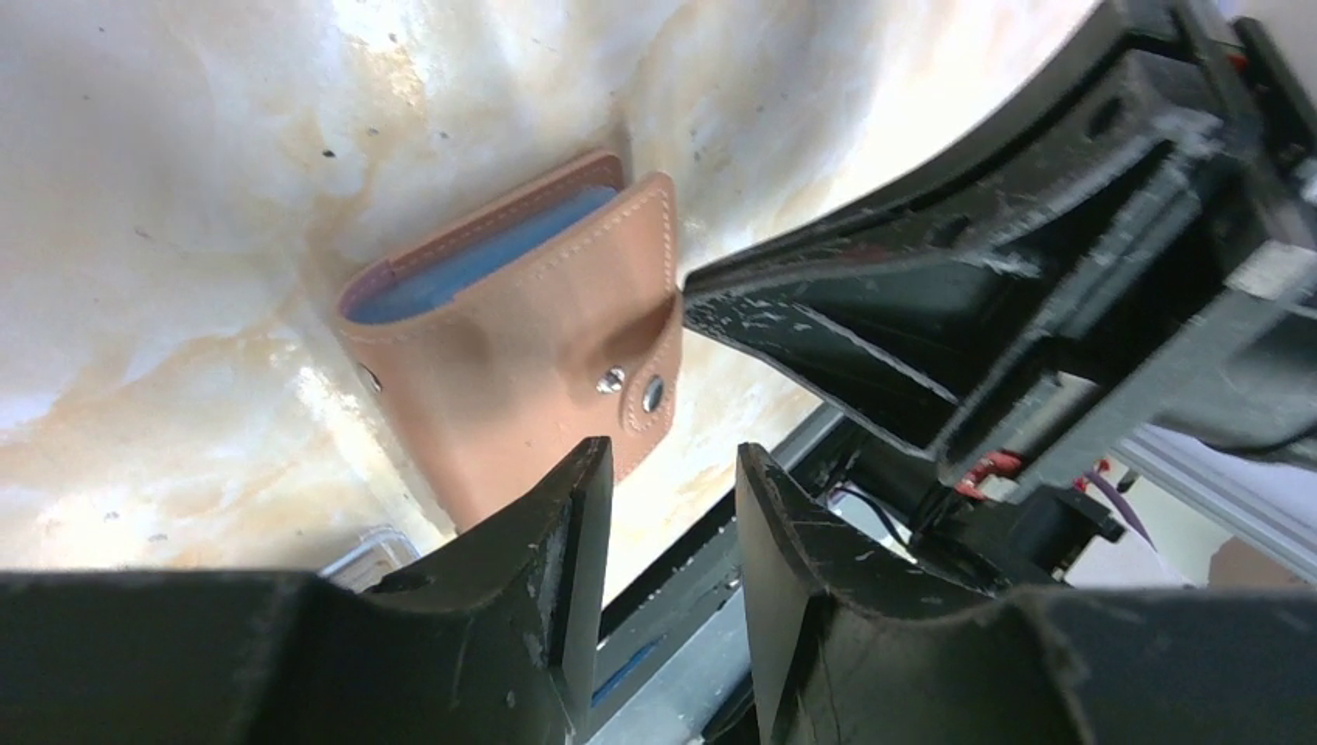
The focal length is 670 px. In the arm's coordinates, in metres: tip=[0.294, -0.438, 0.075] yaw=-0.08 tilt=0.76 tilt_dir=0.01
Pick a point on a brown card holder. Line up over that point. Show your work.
Brown card holder: at (519, 360)
Going straight down, the gripper lands at: (575, 378)
Offset right in the image: about -0.013 m
Offset up in the image: about 0.016 m
Image right, in the arm's axes = (cos(yaw), sin(yaw)) = (cos(-0.08), sin(-0.08)) = (0.997, -0.080)
Image up, in the arm's axes = (-sin(yaw), cos(yaw)) = (0.080, 0.997)
Move = offset right * image right + offset up * image up = -0.013 * (0.997, -0.080) + 0.016 * (0.080, 0.997) = (-0.012, 0.017) m
Target = tip + move = (0.294, -0.438) + (-0.012, 0.017) = (0.282, -0.421) m
Length of the move = sqrt((-0.012)^2 + 0.017^2) = 0.021 m
Lined up to begin with (within 0.02 m)? 0.021 >= 0.02, so no
